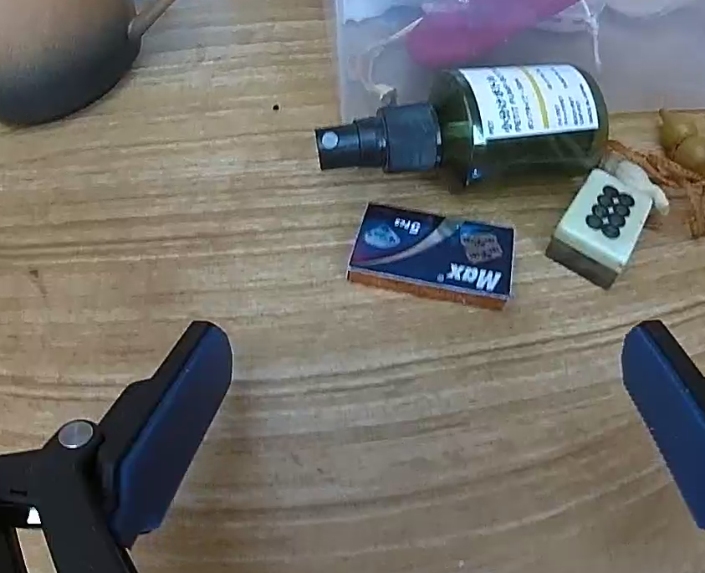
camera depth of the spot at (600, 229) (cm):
14.2
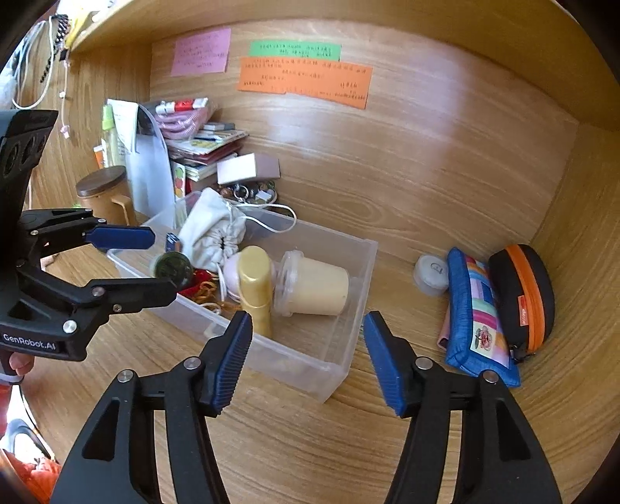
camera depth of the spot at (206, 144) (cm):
29.1
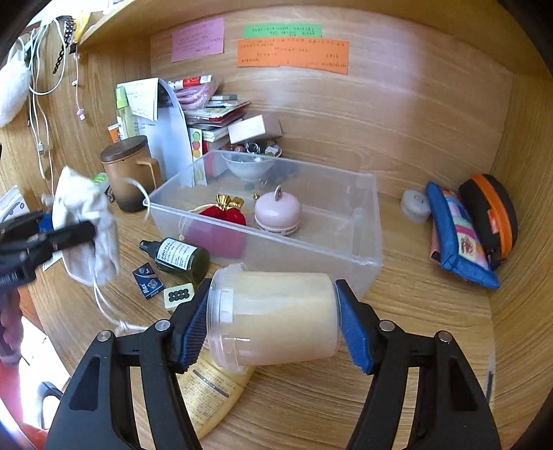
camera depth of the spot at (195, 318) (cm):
8.0
